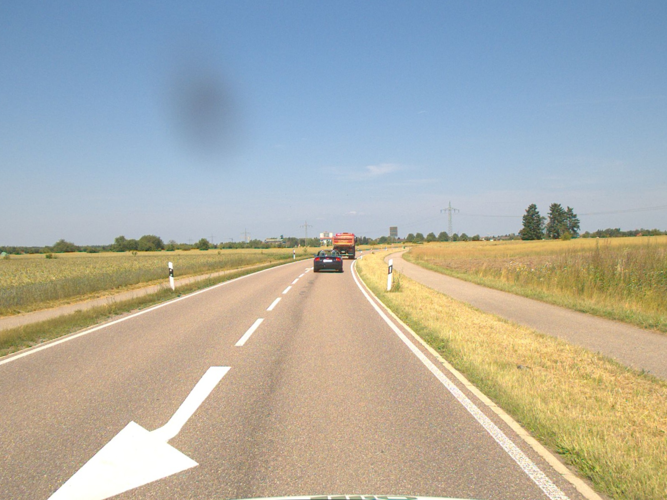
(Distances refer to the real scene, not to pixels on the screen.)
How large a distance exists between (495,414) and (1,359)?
6.56 metres

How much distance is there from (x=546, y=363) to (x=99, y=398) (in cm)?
568

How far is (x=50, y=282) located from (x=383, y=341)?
2108 centimetres

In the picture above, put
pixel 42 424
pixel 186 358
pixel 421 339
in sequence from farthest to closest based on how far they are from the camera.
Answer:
pixel 421 339
pixel 186 358
pixel 42 424

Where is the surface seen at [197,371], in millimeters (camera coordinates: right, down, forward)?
(-1680, 1430, 8331)

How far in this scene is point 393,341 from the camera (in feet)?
36.1

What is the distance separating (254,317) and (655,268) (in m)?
13.0

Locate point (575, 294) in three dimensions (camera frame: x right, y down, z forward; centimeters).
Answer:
(810, 142, 2260)

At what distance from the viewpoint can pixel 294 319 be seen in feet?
46.7

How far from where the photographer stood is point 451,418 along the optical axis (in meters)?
6.12

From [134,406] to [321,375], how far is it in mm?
2414

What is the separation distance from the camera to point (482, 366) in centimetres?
840

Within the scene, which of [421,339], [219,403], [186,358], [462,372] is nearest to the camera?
[219,403]

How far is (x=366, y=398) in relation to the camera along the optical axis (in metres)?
6.84

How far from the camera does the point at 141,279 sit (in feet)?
134

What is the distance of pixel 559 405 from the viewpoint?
6.24 m

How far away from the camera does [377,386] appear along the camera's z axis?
24.6 feet

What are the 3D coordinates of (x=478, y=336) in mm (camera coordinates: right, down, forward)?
(2401, 1358, 11193)

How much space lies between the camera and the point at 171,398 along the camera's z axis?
6.79 m

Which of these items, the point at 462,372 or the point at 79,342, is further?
the point at 79,342

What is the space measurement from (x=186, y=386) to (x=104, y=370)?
1.52 metres

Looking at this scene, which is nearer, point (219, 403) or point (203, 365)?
point (219, 403)

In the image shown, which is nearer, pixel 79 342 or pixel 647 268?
pixel 79 342
